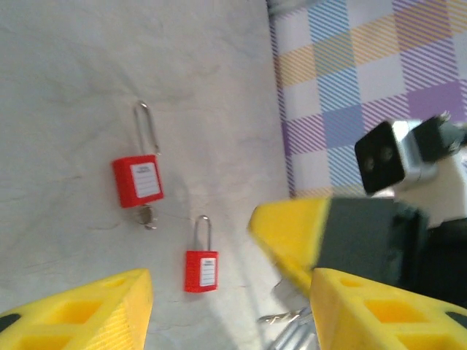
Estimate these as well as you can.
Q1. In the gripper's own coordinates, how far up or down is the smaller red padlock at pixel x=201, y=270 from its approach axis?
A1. Down: 6.4in

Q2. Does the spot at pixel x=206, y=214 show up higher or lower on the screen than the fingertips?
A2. Higher

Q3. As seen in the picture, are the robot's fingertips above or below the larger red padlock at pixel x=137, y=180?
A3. Below

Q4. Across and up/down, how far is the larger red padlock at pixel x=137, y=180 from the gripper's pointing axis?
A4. Left: 3.3in; down: 1.8in

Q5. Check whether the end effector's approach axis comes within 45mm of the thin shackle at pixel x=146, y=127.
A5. No

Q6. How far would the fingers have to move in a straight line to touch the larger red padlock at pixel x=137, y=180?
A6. 7.5in

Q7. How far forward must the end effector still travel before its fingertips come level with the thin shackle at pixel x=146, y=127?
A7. 9.0in

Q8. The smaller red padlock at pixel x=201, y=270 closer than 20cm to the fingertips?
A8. No

